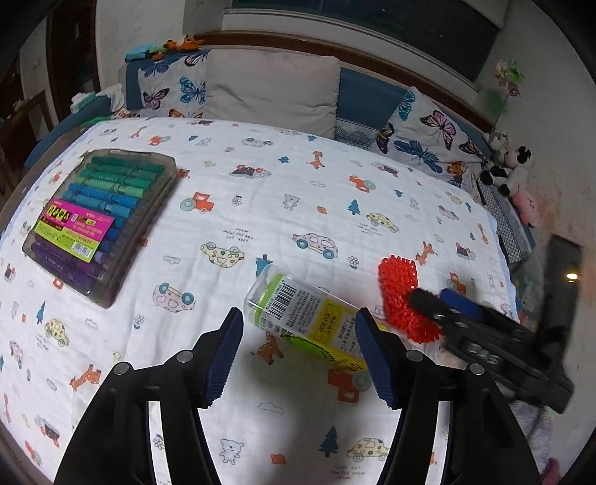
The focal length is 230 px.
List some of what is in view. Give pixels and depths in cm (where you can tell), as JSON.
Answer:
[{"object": "yellow-green label", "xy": [309, 317], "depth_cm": 16.5}, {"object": "net", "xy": [398, 294]}, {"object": "sheet", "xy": [298, 194], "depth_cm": 30.8}]

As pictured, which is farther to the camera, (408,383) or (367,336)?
(367,336)

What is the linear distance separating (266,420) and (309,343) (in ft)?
0.284

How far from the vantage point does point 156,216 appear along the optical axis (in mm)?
251

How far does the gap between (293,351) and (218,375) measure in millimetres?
134

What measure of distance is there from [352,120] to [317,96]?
0.788 feet

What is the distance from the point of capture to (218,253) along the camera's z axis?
0.793ft

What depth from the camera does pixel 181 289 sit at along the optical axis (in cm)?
21.2

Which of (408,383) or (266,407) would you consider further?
(266,407)

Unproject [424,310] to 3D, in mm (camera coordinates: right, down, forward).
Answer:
(105, 47, 165)

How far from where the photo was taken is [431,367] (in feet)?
0.215

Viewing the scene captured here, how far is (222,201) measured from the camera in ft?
0.914

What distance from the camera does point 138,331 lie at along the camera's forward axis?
0.178 m

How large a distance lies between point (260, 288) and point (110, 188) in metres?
0.236

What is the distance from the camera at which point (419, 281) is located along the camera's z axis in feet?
0.881

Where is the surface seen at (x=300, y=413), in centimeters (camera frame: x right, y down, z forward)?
(0.3, 14.2, 16.9)

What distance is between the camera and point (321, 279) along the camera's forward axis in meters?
0.245

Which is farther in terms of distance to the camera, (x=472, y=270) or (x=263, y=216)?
(x=472, y=270)
